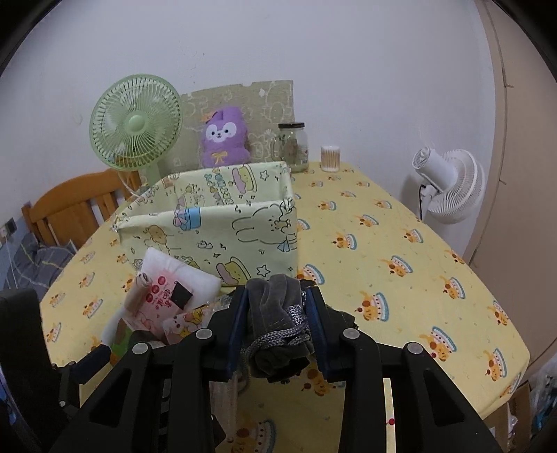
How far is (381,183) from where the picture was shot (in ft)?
2.39

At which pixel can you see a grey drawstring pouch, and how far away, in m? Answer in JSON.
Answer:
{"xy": [277, 321], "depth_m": 0.101}

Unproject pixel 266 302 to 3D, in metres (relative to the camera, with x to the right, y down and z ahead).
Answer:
(-0.005, 0.033, 0.108)

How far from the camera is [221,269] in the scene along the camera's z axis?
21.4cm

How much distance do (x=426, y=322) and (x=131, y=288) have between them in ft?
0.96

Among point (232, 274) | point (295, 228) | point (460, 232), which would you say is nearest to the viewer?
point (295, 228)

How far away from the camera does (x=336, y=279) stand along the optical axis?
23.1cm

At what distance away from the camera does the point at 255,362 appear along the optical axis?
0.09 metres

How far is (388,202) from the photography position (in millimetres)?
389

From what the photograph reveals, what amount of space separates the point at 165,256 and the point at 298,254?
0.16 meters

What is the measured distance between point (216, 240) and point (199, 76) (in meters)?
0.60

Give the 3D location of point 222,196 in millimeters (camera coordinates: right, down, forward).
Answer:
(-83, -65, 319)

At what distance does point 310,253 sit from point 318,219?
90mm

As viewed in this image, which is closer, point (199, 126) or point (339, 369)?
point (339, 369)

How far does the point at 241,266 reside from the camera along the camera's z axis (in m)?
0.21

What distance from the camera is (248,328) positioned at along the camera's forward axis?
10.5cm

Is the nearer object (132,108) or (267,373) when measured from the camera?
(267,373)

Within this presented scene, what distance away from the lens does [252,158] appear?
2.134ft
